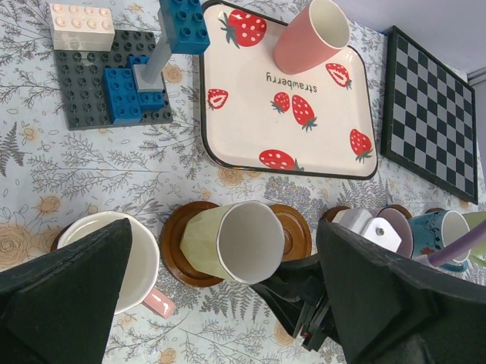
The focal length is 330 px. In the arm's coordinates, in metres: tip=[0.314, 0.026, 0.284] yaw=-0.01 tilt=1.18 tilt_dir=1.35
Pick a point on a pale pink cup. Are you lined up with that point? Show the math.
Pale pink cup: at (314, 38)
Spot straight below the gripper: (140, 251)
Offset right in the picture ≈ 0.222 m
Offset up in the picture ≈ 0.303 m
Picture right, in the arm's axes = (cos(yaw), sin(yaw)) = (cos(-0.01), sin(-0.01)) = (1.000, -0.010)
Picture up, in the arm's axes = (-sin(yaw), cos(yaw)) = (0.010, 1.000)
Move = offset right × picture right + offset up × picture up = 0.222 × (1.000, -0.010) + 0.303 × (0.010, 1.000) = (0.225, 0.301) m
New position = tip + move = (0.314, 0.026) + (0.225, 0.301) = (0.539, 0.327) m
Length of the move = √(0.225² + 0.301²) = 0.376 m
Lined up (within 0.02 m)? 0.376 ≥ 0.02, so no
